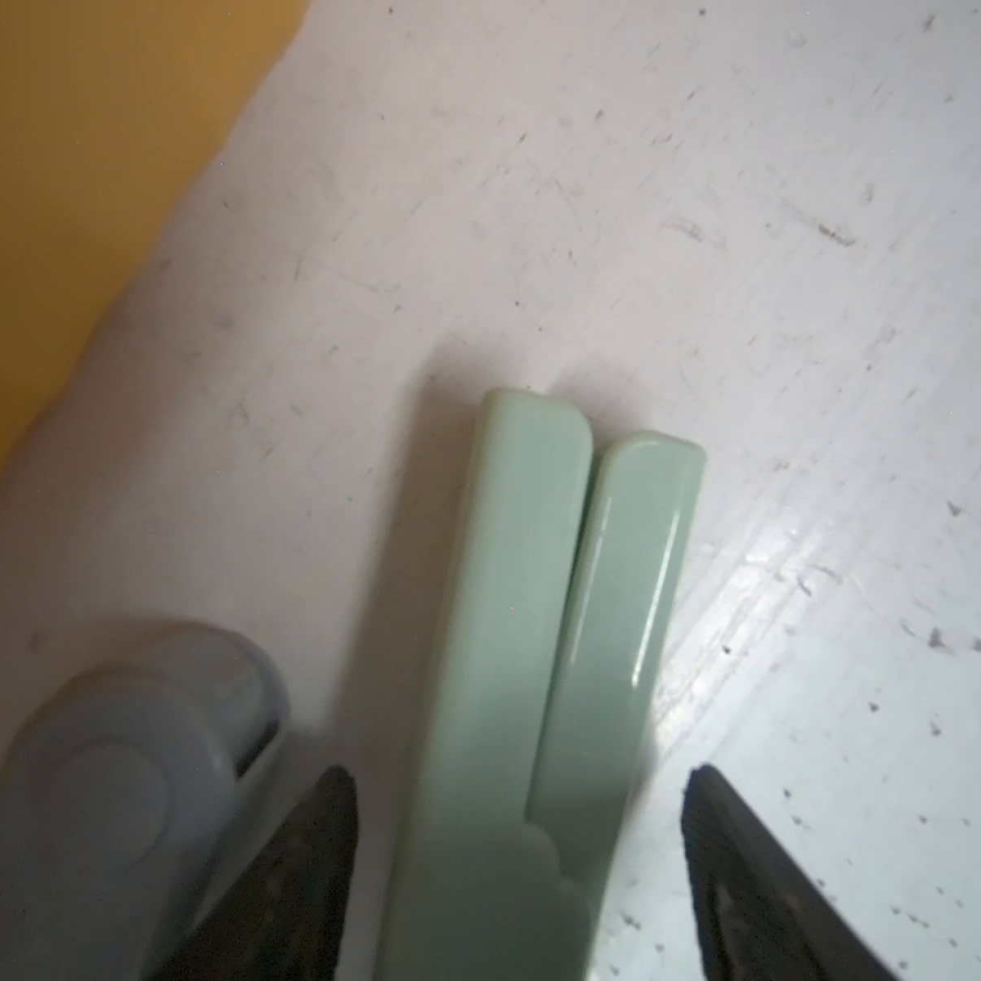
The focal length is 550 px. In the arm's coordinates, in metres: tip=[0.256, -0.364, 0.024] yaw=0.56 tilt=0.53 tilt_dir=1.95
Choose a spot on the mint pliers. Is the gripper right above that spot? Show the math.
Mint pliers: at (544, 662)
Spot straight below the gripper: (519, 791)
Gap right in the image ≈ 0.002 m
Gap up in the image ≈ 0.024 m
Image right, in the arm's axes = (cos(yaw), sin(yaw)) = (cos(0.56), sin(0.56)) = (0.847, 0.531)
Image up, in the arm's axes = (-sin(yaw), cos(yaw)) = (-0.531, 0.847)
Move = gap right × image right + gap up × image up = 0.002 × (0.847, 0.531) + 0.024 × (-0.531, 0.847) = (-0.011, 0.021) m
Goal = tip + move = (0.256, -0.364) + (-0.011, 0.021) = (0.245, -0.343) m
Distance to move = √((-0.011)² + 0.021²) = 0.024 m
Lined up (within 0.02 m)? 0.024 ≥ 0.02, so no
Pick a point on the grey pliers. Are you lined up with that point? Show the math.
Grey pliers: at (118, 789)
Spot straight below the gripper: (519, 791)
Gap right in the image ≈ -0.055 m
Gap up in the image ≈ 0.010 m
Image right, in the arm's axes = (cos(yaw), sin(yaw)) = (cos(0.56), sin(0.56)) = (0.847, 0.531)
Image up, in the arm's axes = (-sin(yaw), cos(yaw)) = (-0.531, 0.847)
Move = gap right × image right + gap up × image up = -0.055 × (0.847, 0.531) + 0.010 × (-0.531, 0.847) = (-0.052, -0.021) m
Goal = tip + move = (0.256, -0.364) + (-0.052, -0.021) = (0.204, -0.385) m
Distance to move = √((-0.052)² + (-0.021)²) = 0.056 m
Lined up (within 0.02 m)? 0.056 ≥ 0.02, so no
